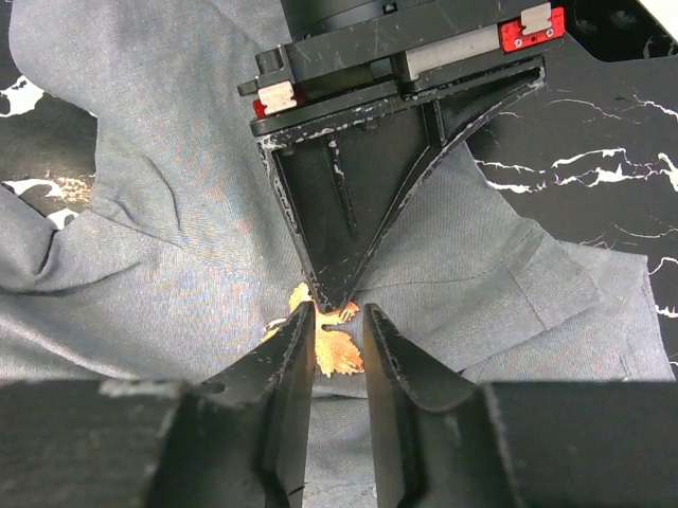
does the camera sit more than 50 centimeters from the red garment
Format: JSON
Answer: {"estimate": null}
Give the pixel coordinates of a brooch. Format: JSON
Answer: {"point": [337, 355]}
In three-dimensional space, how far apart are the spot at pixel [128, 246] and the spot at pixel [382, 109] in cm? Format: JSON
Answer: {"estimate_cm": 12.3}
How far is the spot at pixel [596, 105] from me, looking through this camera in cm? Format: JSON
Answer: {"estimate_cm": 21.9}
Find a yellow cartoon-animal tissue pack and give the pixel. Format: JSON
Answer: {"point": null}
